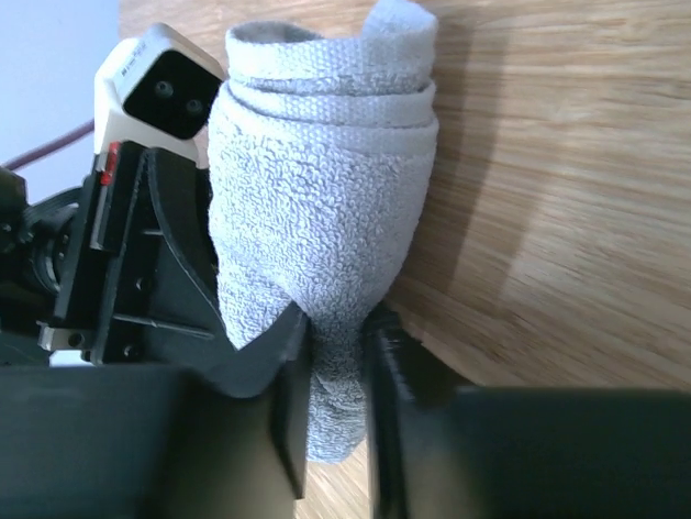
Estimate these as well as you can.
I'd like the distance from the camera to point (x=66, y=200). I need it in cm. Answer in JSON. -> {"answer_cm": 22.0}
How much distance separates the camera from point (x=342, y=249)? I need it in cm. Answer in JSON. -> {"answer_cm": 11.4}
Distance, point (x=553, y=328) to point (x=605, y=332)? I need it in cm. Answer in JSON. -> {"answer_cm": 1.3}
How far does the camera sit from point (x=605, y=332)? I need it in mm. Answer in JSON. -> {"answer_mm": 100}
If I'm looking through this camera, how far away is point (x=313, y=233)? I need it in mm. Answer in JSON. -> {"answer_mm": 112}
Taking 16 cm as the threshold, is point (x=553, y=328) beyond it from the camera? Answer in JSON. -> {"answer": false}
